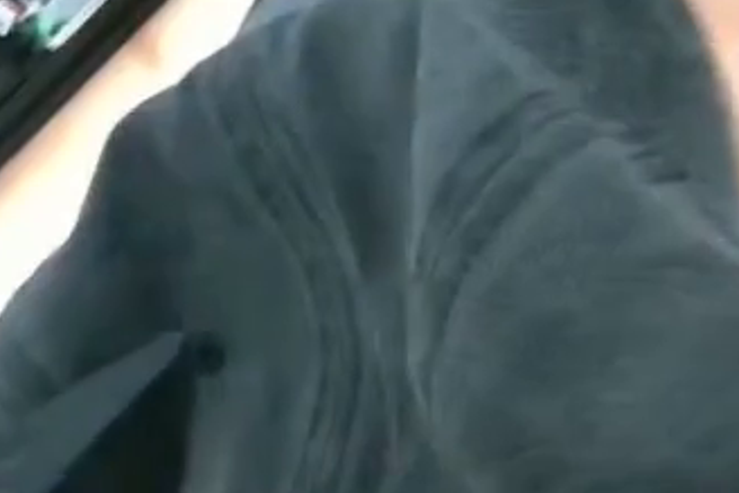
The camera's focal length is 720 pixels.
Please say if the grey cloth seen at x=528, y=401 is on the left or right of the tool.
Right

